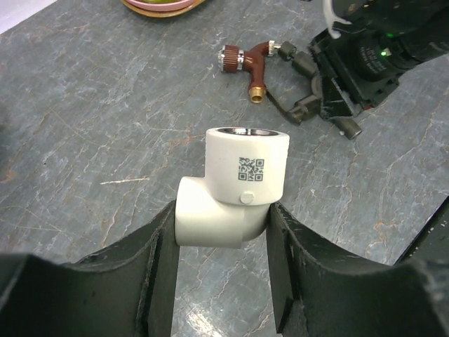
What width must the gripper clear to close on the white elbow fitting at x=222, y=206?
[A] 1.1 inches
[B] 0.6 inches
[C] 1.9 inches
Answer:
[C] 1.9 inches
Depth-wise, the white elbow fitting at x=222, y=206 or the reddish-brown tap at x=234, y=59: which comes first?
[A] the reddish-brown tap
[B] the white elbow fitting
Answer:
[B] the white elbow fitting
